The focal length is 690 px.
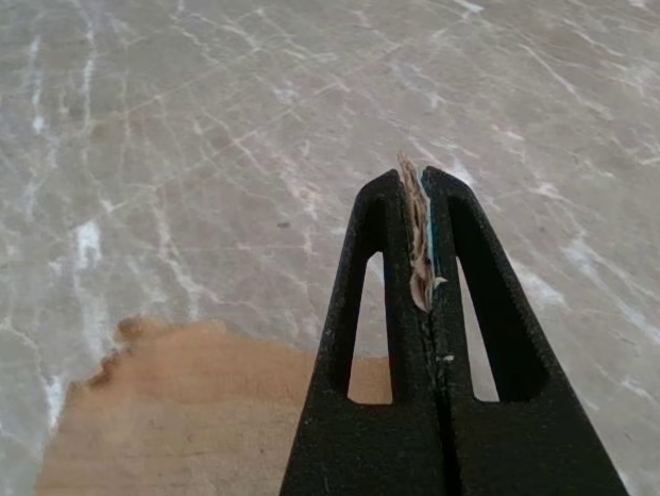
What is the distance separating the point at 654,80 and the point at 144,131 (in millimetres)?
168

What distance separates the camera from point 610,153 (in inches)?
8.01

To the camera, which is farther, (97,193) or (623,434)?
(97,193)

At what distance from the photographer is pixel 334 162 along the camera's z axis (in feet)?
0.664

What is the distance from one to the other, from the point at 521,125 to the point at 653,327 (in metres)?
0.078

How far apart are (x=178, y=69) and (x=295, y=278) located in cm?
9.9

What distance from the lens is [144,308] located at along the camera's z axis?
0.169 meters

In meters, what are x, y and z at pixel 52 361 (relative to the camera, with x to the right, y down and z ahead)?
(-0.062, 0.025, 0.160)

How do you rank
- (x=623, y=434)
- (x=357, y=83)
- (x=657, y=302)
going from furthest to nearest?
(x=357, y=83) → (x=657, y=302) → (x=623, y=434)

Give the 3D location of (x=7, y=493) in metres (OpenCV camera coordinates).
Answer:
(-0.063, 0.048, 0.140)

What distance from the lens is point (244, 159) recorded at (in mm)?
204

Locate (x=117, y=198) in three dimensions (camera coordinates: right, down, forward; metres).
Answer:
(-0.059, -0.014, 0.194)

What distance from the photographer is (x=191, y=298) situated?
0.560 feet

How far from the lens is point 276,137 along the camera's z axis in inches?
8.27

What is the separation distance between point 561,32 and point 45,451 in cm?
21.3

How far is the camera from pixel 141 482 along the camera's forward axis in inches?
5.18

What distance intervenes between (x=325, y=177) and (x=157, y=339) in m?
0.067

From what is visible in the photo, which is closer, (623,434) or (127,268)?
(623,434)

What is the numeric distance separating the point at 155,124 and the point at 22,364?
0.283ft

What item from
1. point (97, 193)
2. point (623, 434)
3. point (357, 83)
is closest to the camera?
point (623, 434)

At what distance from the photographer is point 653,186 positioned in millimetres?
194

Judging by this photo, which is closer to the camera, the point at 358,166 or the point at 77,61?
the point at 358,166

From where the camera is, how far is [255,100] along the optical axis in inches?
8.76
